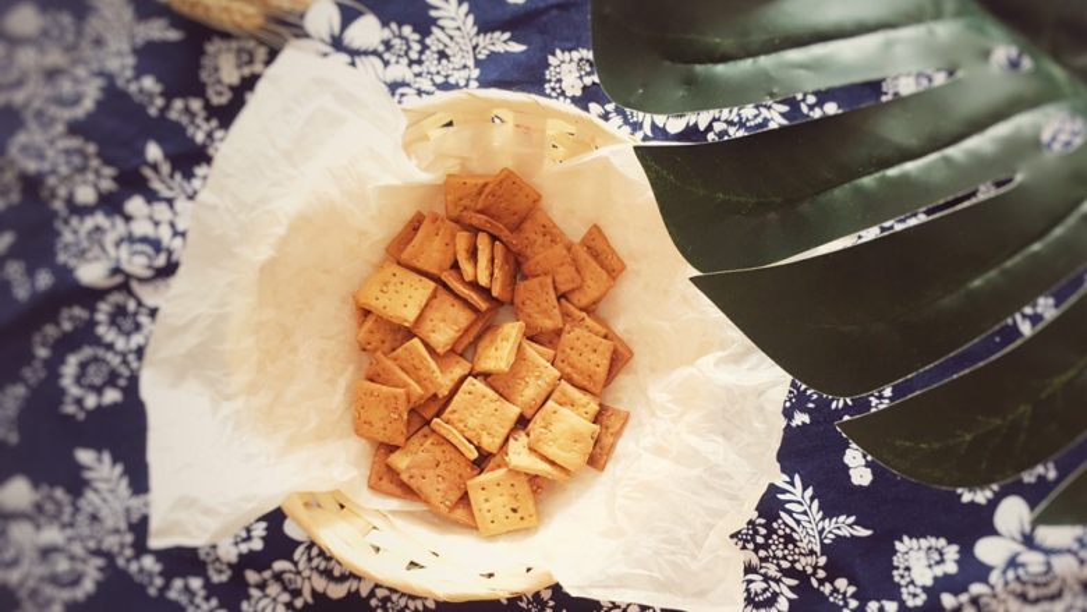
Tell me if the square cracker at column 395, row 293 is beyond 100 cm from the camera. No
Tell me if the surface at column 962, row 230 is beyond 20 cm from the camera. Yes
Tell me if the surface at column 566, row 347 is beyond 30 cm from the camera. Yes
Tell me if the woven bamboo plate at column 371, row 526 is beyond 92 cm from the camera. No
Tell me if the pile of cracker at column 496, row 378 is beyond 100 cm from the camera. No
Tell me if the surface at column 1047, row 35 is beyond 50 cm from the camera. No
